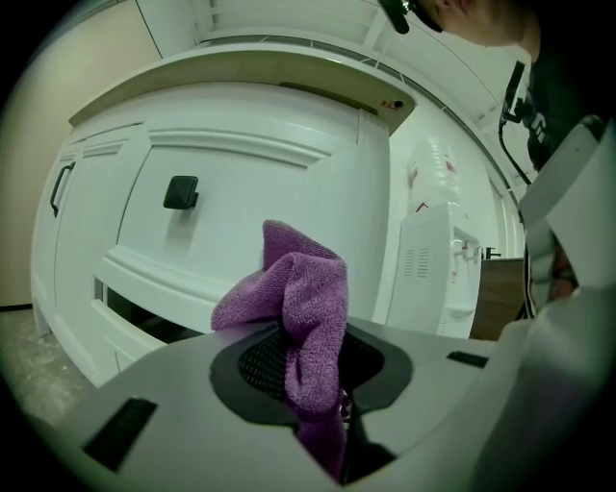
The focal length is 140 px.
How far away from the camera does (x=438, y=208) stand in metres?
0.457

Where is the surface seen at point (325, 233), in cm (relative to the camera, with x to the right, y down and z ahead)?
(1.6, -1.1, 13.0)

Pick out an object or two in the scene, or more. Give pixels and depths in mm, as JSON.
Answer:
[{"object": "white appliance", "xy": [439, 258], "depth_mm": 427}]

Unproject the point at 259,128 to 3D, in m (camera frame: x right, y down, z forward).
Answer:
(-0.050, -0.120, 0.121)

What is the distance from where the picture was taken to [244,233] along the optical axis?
11.9 centimetres

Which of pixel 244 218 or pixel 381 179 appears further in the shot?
pixel 381 179

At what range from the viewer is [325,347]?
6.3 cm

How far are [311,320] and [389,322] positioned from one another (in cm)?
74.4

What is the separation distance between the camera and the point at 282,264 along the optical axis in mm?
80

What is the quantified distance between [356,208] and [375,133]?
5.10 inches

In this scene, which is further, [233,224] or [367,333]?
[233,224]

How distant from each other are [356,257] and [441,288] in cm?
51.2

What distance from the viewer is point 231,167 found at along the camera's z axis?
120 mm

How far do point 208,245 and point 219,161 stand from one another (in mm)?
83

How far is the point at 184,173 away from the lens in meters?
0.111

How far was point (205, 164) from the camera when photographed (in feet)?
0.379

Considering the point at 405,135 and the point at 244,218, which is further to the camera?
the point at 405,135

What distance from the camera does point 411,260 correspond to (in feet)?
1.830
